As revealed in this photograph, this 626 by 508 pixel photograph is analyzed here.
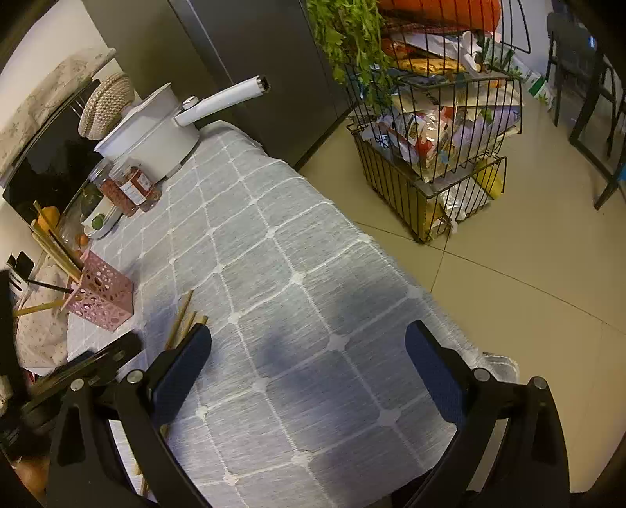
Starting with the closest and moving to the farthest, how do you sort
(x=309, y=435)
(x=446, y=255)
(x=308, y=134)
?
(x=309, y=435) → (x=446, y=255) → (x=308, y=134)

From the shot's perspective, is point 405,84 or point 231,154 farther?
point 231,154

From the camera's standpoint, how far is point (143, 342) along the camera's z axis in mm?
244

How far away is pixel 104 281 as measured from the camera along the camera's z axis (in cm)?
24.7

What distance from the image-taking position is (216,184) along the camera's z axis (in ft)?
1.183

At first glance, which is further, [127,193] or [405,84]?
[127,193]

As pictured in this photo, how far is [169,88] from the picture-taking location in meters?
0.357

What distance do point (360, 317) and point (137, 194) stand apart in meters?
0.456

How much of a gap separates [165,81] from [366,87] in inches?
28.31

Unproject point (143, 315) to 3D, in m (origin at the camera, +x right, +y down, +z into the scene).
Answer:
(-0.226, 0.078, 0.267)

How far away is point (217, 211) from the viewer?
0.321m

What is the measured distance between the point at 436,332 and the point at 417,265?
0.403 m

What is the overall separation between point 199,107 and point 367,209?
1.625 ft

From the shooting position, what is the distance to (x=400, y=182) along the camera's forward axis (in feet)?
1.411

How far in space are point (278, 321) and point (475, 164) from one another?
0.442 metres

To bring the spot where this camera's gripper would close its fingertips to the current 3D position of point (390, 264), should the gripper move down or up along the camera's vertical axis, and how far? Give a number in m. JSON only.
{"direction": "up", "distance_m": 0.032}

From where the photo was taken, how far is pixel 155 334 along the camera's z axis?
0.800 feet

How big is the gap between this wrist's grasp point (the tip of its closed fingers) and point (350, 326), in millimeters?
62

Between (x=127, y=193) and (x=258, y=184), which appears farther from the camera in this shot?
(x=127, y=193)

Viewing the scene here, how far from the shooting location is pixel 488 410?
0.045 m

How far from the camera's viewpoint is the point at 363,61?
0.211m

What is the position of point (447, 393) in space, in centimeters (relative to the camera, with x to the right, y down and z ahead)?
(4.8, 4.7, 6.3)

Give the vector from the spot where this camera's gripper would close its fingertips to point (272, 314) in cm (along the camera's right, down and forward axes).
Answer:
(-3.3, 1.3, 7.9)

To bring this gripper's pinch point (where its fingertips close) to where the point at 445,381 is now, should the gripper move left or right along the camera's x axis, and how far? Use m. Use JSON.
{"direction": "right", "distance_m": 0.047}

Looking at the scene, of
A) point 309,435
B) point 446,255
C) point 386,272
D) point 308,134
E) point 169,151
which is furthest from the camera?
point 308,134

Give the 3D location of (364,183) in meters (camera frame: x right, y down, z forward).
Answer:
(0.173, -0.233, 0.702)

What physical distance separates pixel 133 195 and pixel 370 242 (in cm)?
44.5
